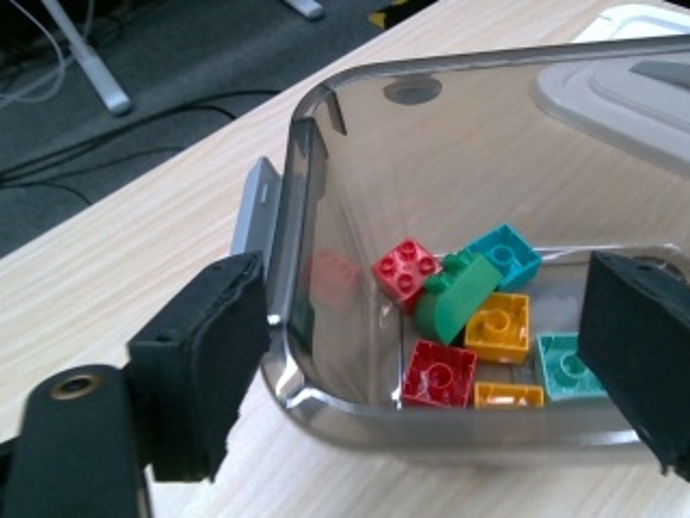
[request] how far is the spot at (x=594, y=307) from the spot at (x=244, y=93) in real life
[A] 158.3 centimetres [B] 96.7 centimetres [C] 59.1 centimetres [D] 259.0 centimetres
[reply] [A] 158.3 centimetres
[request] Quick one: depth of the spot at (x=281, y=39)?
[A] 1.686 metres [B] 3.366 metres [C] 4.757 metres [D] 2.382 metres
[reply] [A] 1.686 metres
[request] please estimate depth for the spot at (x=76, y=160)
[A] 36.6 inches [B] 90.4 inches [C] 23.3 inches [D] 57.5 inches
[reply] [D] 57.5 inches
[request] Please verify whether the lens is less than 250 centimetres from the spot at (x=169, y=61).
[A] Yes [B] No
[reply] [A] Yes
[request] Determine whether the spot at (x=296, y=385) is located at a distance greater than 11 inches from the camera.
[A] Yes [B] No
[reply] [B] No
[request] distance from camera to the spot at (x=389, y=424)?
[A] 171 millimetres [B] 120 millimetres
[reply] [B] 120 millimetres
